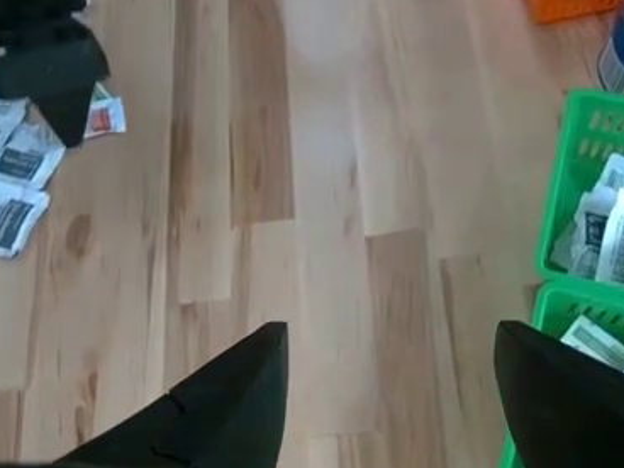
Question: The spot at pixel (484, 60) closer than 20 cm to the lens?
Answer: No.

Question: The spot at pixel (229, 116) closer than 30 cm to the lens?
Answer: No.

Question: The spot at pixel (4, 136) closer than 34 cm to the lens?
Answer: No.

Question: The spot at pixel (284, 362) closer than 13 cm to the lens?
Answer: Yes.

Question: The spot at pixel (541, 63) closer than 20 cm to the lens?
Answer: No.

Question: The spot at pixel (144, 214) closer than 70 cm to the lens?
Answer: Yes.

